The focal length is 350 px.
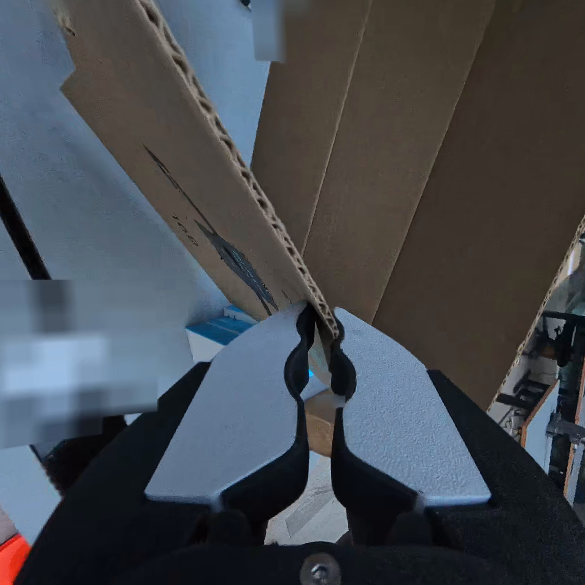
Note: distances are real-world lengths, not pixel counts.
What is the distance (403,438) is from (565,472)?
5.508 metres

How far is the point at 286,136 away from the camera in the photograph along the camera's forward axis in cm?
25.7

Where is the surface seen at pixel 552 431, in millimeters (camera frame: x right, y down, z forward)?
(2171, 1152, 2563)

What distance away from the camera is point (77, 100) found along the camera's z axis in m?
0.208

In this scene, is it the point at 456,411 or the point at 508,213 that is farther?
the point at 508,213

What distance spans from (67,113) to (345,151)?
1.554 ft

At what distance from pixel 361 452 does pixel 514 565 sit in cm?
3.0

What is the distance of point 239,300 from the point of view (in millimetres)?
268

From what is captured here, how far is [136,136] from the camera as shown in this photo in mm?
164

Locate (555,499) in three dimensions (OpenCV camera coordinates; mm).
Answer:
(48, 37, 54)

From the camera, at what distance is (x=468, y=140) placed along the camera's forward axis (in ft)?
0.662

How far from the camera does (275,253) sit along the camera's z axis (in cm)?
11.8

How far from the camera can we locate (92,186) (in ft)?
1.846

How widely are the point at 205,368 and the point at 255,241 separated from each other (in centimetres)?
5.1

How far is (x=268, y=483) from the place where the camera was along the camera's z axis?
0.207 feet

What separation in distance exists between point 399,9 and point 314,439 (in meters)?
0.277

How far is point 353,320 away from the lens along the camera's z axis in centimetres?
11.6

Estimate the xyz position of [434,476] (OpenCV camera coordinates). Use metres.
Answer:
(0.027, 0.035, 0.060)

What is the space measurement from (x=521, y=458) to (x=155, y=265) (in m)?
0.628
